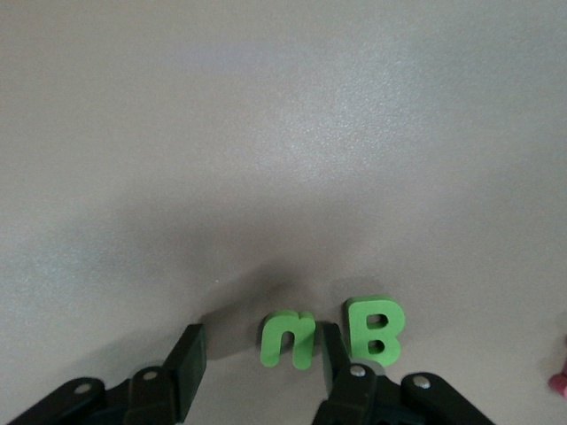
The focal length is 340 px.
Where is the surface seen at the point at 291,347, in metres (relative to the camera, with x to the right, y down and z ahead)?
(0.003, 0.062, 0.158)

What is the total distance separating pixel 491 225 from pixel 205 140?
0.13 m

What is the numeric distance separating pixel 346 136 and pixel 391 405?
103 mm

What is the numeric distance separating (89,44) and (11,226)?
0.09 m

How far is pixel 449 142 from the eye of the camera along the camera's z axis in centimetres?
15.1

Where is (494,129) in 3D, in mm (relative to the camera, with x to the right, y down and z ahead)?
(93, -37, 151)

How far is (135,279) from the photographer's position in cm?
15.4

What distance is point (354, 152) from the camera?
0.15 metres

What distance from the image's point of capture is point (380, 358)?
152 millimetres

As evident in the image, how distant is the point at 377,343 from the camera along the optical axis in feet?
0.51

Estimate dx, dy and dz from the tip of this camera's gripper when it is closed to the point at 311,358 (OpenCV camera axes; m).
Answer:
(0.022, 0.004, -0.012)

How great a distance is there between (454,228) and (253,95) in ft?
0.35

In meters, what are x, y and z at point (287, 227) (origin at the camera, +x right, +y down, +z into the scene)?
(0.001, 0.006, 0.153)

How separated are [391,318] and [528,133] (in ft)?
0.34

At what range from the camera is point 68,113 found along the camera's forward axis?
5.81 inches

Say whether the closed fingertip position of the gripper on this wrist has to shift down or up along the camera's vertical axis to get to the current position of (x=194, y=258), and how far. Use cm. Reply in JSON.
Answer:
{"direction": "up", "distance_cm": 3.9}

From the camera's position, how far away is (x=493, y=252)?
0.510 feet

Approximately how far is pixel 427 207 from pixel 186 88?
0.12 m

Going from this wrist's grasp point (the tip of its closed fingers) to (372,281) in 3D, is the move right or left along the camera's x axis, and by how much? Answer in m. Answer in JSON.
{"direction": "right", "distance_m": 0.050}

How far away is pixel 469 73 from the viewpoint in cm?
14.8

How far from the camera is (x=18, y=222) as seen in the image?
15.1 centimetres

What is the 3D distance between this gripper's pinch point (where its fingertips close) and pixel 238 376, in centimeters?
2.0
